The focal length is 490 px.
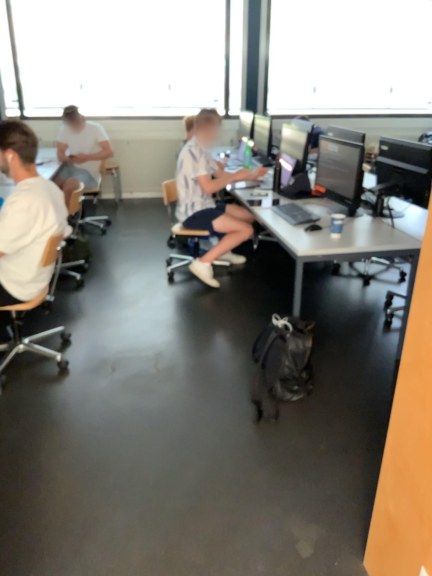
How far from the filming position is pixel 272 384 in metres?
2.48

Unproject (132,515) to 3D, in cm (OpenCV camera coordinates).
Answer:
(-31, 89, 186)

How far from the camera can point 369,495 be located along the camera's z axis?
1.97 metres

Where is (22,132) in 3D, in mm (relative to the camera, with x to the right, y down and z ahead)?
(-969, -749, 2443)

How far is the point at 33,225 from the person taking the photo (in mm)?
2404

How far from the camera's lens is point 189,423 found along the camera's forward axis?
7.77ft

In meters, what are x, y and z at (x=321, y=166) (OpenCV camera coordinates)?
(0.73, -0.79, 3.34)

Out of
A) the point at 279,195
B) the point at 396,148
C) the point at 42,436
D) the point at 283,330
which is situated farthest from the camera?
the point at 279,195

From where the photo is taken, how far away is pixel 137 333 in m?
3.21

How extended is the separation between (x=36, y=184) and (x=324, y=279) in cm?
250

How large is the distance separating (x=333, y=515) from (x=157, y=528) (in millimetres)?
671

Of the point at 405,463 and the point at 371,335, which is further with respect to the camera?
the point at 371,335

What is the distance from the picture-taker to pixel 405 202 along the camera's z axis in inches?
121

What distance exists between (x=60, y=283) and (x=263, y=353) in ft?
5.55

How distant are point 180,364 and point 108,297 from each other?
3.71 ft

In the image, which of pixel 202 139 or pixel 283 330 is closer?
pixel 283 330

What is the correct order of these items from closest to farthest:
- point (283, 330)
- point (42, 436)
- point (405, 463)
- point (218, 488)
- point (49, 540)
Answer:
point (405, 463) < point (49, 540) < point (218, 488) < point (42, 436) < point (283, 330)

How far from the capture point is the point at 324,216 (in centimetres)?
323

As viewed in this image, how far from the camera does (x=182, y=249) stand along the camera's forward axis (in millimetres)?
4145

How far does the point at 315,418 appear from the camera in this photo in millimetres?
2398

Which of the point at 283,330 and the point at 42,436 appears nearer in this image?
the point at 42,436

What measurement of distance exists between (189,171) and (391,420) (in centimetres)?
283

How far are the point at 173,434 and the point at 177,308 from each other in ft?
4.51
